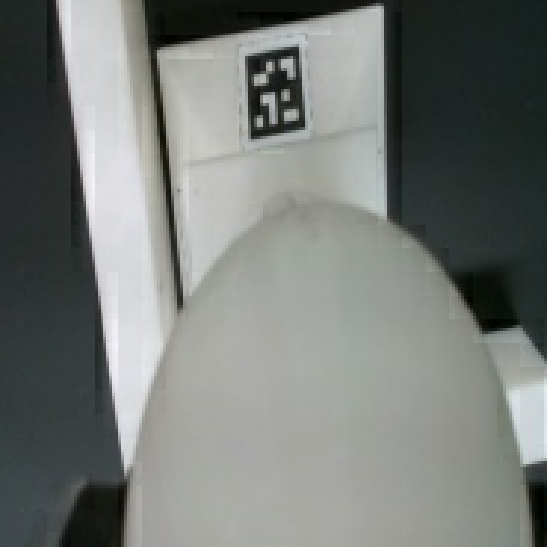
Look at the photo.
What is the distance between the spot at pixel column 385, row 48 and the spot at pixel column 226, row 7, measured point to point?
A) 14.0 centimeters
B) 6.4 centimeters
B
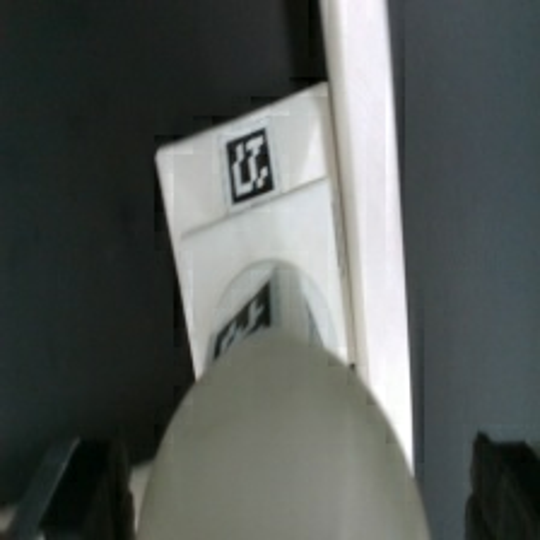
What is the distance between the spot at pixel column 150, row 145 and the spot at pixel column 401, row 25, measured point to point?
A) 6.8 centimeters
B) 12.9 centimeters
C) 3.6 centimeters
B
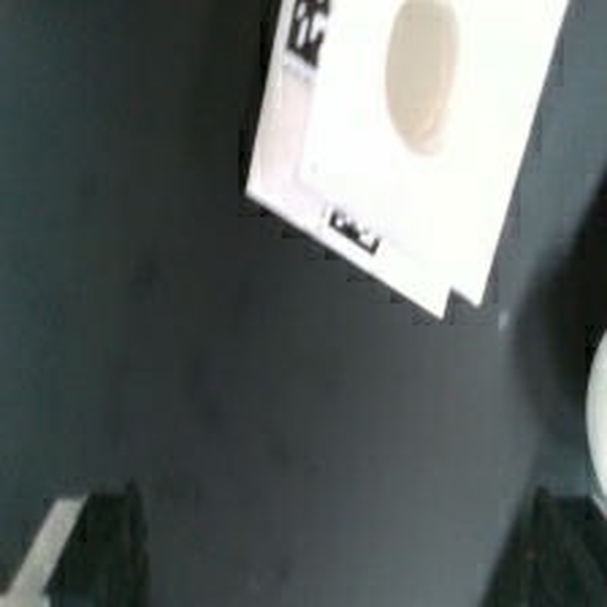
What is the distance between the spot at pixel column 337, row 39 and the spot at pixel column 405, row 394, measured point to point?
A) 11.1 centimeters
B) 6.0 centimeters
A
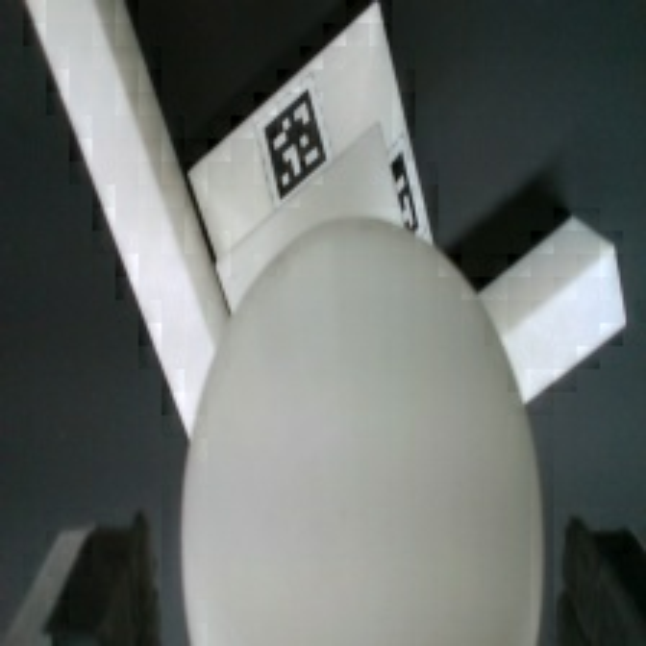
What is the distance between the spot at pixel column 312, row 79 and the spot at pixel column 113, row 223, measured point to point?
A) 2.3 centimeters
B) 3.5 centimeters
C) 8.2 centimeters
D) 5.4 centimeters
C
